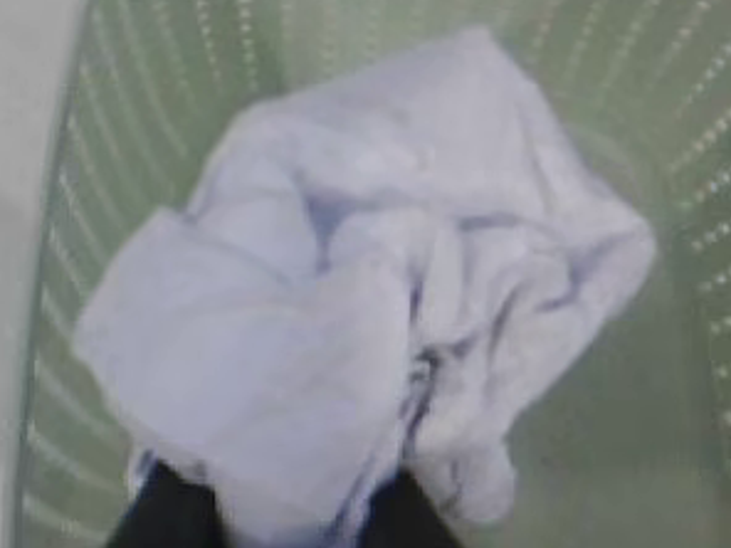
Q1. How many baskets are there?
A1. There is one basket.

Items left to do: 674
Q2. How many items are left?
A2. There are 674 items left to do.

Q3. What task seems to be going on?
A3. Handling cloth in a basket

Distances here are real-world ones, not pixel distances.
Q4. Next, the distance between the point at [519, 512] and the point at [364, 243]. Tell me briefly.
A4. ~18.8 cm

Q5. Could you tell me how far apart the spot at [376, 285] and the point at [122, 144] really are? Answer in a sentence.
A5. I get 15.4 cm.

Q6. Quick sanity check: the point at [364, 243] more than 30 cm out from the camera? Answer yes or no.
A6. No.

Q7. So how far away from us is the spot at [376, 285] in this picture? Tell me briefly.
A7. Depth: 10.1 cm.

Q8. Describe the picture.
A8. A crumpled whitish cloth lies in a green plastic basket with slotted sides, with dark gripper tips at the bottom edge.

